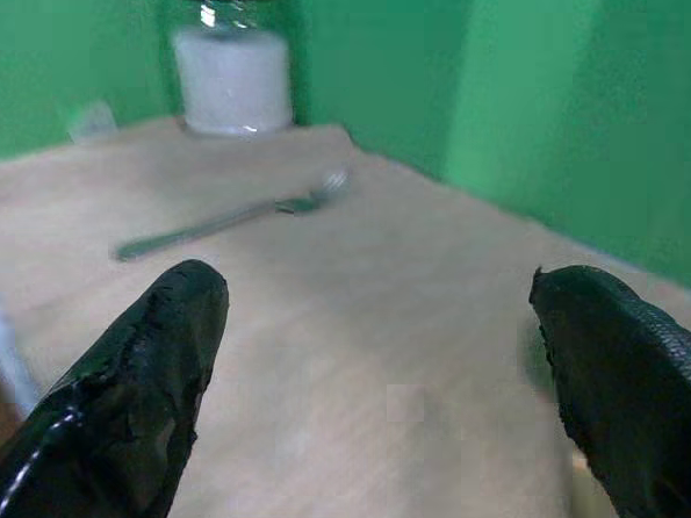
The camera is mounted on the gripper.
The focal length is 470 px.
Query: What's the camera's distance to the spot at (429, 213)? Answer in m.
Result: 0.372 metres
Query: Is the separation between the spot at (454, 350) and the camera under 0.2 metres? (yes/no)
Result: No
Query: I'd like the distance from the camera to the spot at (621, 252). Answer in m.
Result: 0.325 metres
